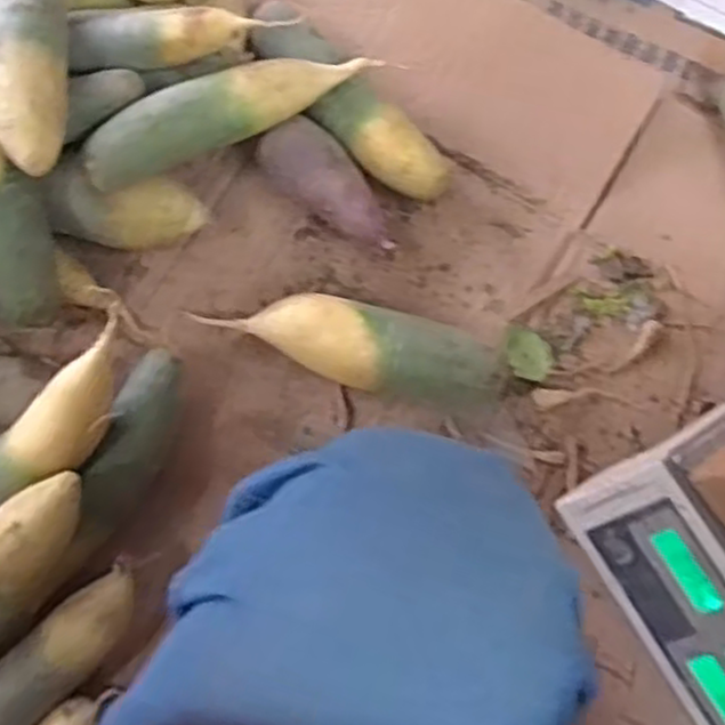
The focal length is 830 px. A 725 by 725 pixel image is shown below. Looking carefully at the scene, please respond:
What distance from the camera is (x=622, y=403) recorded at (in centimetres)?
71.9

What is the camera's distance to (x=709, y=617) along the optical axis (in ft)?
2.160

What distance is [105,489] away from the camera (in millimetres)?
647

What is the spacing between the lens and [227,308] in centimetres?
71.9

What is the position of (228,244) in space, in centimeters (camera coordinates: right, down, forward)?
(-11.9, -10.8, 72.2)

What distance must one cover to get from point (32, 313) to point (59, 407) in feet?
0.310

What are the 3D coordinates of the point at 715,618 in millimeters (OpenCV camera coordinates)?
(243, 166, 657)

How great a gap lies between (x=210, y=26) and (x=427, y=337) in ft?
0.969

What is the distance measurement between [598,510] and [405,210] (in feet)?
0.913

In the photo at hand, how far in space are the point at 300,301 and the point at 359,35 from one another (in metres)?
0.258

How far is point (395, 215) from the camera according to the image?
0.724 meters

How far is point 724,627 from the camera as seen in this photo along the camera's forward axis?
0.655 m

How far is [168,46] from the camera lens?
61.7cm

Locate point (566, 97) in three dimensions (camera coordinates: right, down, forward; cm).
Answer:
(18.2, -24.0, 72.4)

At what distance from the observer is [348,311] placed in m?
0.657

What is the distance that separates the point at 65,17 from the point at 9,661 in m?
0.487

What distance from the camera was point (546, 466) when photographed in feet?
2.336

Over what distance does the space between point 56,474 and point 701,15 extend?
70.4 centimetres
